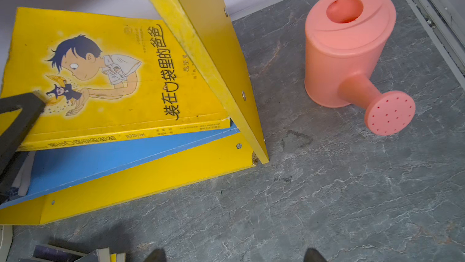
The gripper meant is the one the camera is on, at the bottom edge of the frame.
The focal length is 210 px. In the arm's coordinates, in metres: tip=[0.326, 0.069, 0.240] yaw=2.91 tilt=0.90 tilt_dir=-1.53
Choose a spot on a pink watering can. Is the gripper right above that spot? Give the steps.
Pink watering can: pixel (347, 48)
Where the gripper would land: (282, 241)
Gap right in the picture: about 0.100 m
Gap up in the picture: about 0.190 m
Picture right, in the arm's axes = (cos(yaw), sin(yaw)) = (cos(2.91), sin(2.91)) = (-0.973, 0.230)
Picture up, in the arm's axes = (-sin(yaw), cos(yaw)) = (-0.230, -0.973)
Move = gap right * picture right + gap up * picture up = 0.100 * (-0.973, 0.230) + 0.190 * (-0.230, -0.973) = (-0.141, -0.162) m
New position = tip + move = (0.326, 0.069) + (-0.141, -0.162) = (0.185, -0.093) m
Length of the move = sqrt((-0.141)^2 + (-0.162)^2) = 0.215 m
Lined up (within 0.02 m)? 0.215 >= 0.02, so no
